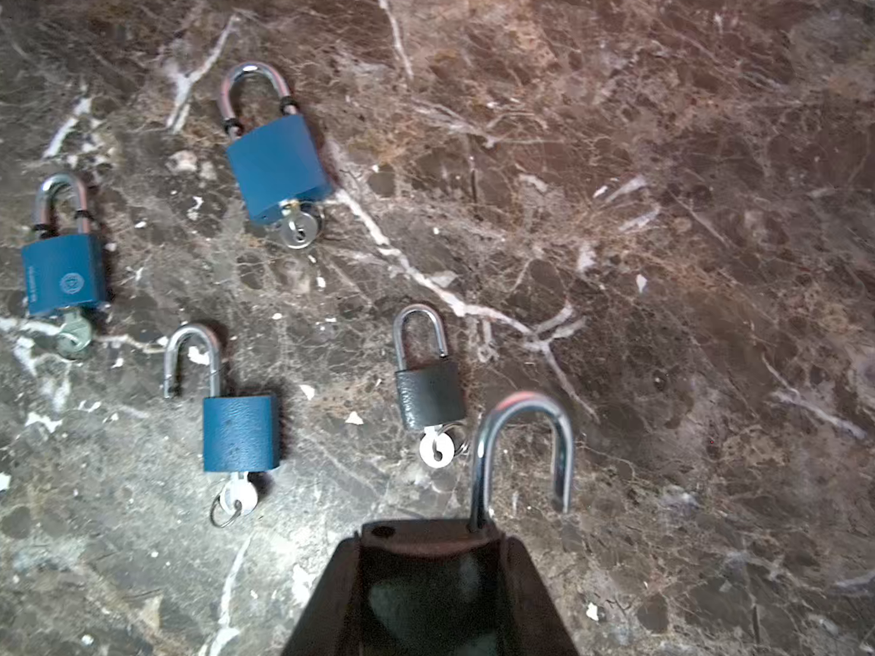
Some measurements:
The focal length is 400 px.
### Would the open-shackled black padlock near (431, 597) have a smaller row number than the blue padlock near (272, 154) in an image array where row 0 is the top?
no

### If a crop box centered on the open-shackled black padlock near (431, 597) were slid until it was centered on the blue padlock near (272, 154), would it slide left or right?
left

### Would an on-camera flash light the blue padlock near (272, 154) more strongly than the open-shackled black padlock near (431, 597)?
no

### Suppose the open-shackled black padlock near (431, 597) and the blue padlock near (272, 154) traded spots. Would the open-shackled black padlock near (431, 597) then be farther from the camera than the blue padlock near (272, 154)?
yes

### Sweeping the gripper from the image's left edge toward its right edge, which object does it meet first, the open-shackled black padlock near (431, 597) or the blue padlock near (272, 154)?
the blue padlock

